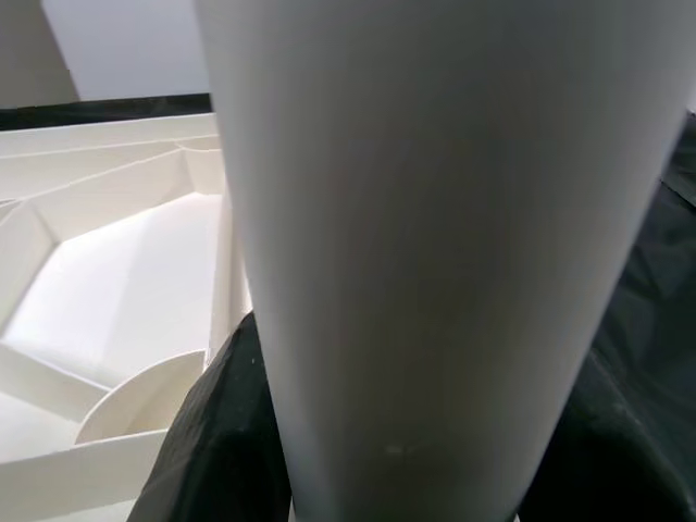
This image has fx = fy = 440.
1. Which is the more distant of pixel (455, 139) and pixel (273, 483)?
pixel (273, 483)
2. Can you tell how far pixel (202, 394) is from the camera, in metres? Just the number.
0.060
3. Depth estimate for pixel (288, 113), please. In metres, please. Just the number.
0.044
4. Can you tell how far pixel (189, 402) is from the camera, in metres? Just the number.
0.061
